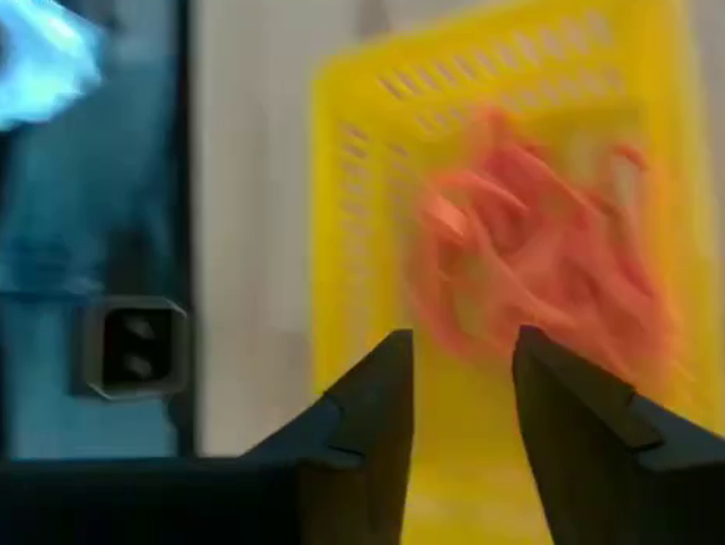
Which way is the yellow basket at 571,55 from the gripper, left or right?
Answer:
That's right.
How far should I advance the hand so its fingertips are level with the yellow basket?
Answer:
Still 3 inches.
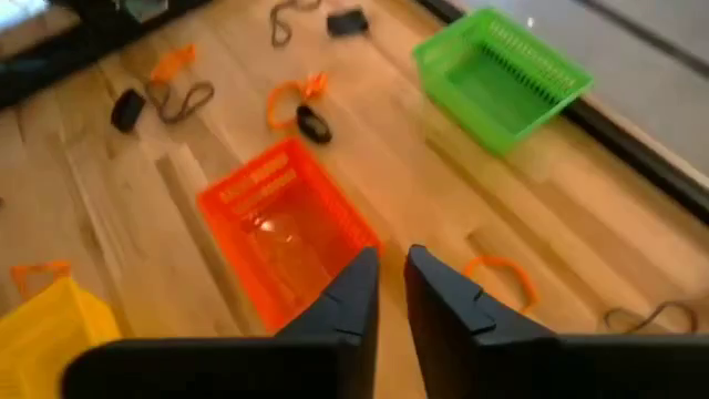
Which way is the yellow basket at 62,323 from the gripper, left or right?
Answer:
That's left.
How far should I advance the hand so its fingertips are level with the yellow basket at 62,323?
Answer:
Still 7 inches.
